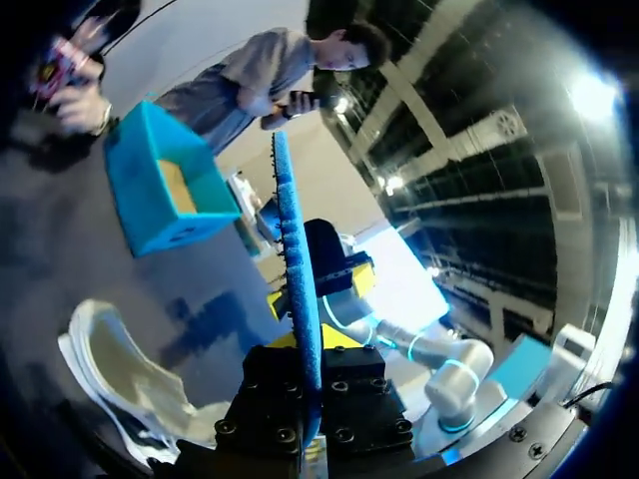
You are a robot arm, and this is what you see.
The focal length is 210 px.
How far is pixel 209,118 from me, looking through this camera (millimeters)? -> 536 mm
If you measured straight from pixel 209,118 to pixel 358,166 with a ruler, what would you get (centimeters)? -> 589.4 cm
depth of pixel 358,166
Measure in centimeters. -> 588.6 cm
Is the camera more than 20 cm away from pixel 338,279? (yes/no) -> Yes
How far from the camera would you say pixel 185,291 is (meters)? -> 0.403 m
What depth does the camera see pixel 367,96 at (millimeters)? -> 4145 mm
